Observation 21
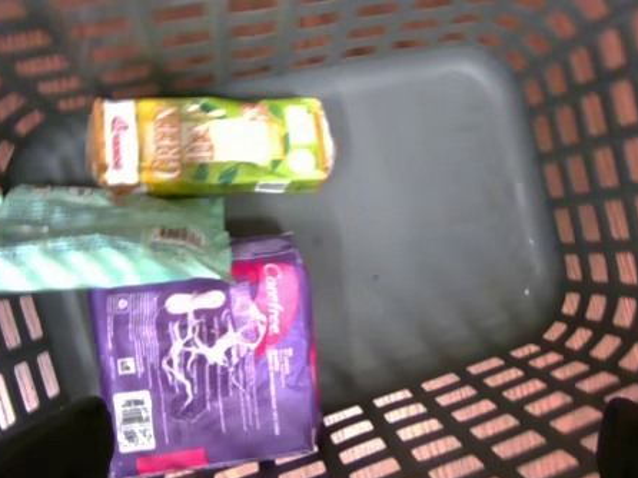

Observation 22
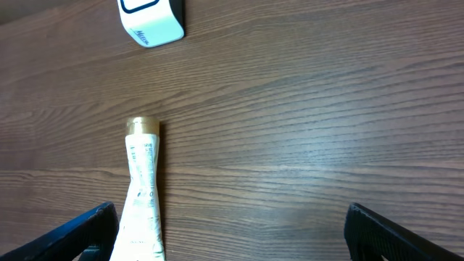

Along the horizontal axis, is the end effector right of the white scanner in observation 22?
Yes

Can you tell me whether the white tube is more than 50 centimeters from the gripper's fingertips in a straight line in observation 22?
No

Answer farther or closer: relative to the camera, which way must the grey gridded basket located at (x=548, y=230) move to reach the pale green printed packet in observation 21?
closer

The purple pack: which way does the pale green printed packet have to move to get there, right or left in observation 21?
right

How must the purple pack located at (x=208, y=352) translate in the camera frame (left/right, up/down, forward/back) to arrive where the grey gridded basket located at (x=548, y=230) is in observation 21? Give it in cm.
right 23.1 / up 7.3 / forward 11.0

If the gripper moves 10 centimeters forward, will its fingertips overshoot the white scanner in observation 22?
No

